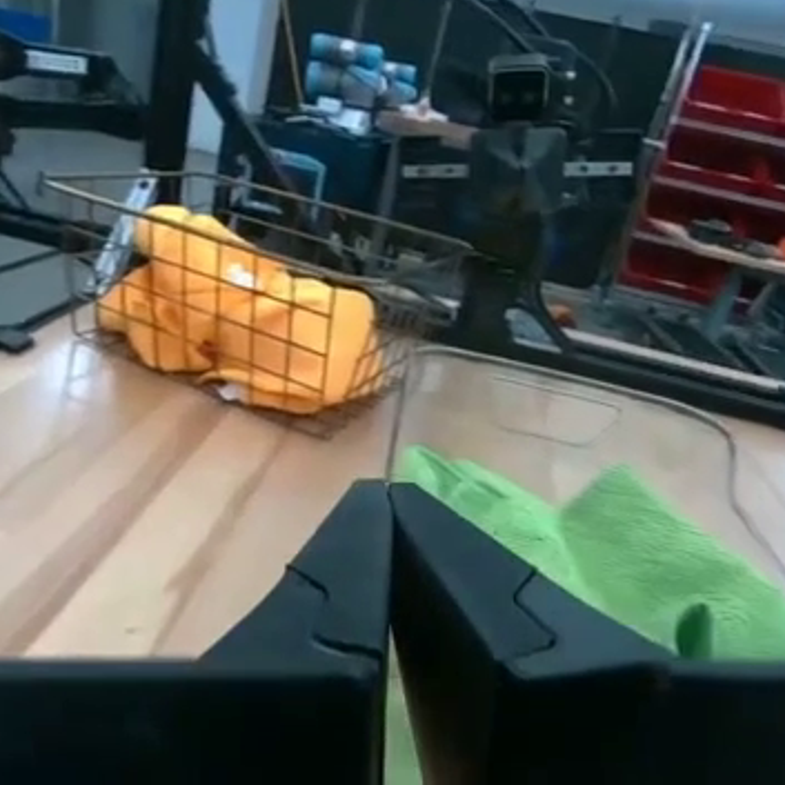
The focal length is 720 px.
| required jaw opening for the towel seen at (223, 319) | 10 centimeters |
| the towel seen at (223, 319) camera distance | 52 centimeters |
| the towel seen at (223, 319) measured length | 21 centimeters |
